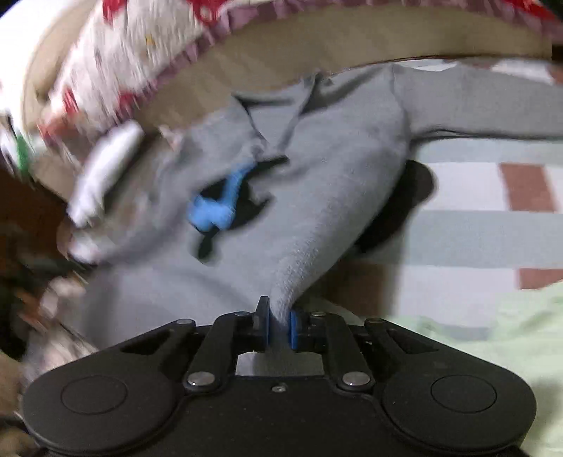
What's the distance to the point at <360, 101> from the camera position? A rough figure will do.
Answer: 0.31 meters
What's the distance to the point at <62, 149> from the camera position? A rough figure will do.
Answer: 0.73 meters
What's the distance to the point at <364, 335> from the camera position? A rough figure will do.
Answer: 0.08 meters
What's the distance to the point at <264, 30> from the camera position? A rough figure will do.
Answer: 0.42 meters
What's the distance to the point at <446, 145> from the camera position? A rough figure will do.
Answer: 0.24 meters
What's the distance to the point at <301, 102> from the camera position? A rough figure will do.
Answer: 0.36 meters
